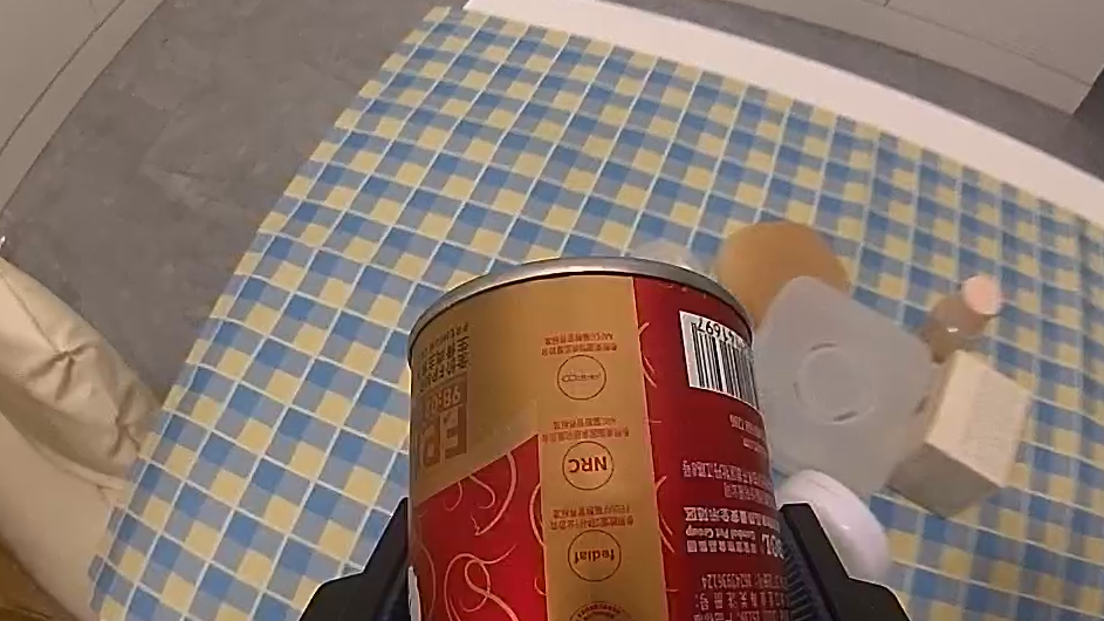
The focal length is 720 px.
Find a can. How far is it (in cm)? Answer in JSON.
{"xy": [595, 518], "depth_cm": 8.1}
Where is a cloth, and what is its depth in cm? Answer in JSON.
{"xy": [607, 131], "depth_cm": 39.4}
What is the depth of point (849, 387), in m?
0.293
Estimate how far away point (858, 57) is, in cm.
112.9
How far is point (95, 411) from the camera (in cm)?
28.0
